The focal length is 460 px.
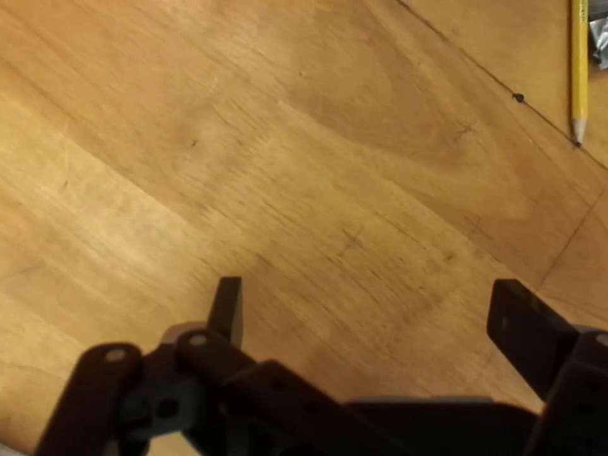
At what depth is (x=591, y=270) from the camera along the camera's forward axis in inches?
10.13

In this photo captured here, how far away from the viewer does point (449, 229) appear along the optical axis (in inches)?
9.67

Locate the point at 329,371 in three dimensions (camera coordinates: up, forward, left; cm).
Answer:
(-7.3, 23.7, -1.3)

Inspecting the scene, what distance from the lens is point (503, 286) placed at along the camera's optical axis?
0.156 metres

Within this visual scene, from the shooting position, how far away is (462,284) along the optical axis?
24.7 centimetres

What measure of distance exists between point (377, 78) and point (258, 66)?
2.38 inches

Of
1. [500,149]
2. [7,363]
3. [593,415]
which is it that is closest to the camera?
[593,415]

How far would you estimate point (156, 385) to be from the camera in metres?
0.108

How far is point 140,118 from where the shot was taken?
0.220 m

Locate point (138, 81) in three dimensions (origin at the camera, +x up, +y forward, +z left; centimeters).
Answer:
(7.0, 22.0, 8.0)

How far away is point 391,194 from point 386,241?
25 millimetres

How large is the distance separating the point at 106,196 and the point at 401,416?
17.7cm

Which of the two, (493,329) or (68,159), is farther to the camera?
(68,159)

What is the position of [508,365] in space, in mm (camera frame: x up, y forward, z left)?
(-73, 252, -108)

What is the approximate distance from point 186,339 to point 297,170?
0.135 meters

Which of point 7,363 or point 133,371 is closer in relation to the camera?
point 133,371

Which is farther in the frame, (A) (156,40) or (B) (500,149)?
(B) (500,149)

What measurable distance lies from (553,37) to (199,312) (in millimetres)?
232

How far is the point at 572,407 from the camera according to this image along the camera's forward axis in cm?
8.8

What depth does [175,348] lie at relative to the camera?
112mm

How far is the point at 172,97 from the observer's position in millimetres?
222

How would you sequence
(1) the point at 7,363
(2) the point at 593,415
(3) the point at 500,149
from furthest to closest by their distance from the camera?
(3) the point at 500,149 > (1) the point at 7,363 > (2) the point at 593,415

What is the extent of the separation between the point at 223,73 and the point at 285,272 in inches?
4.06
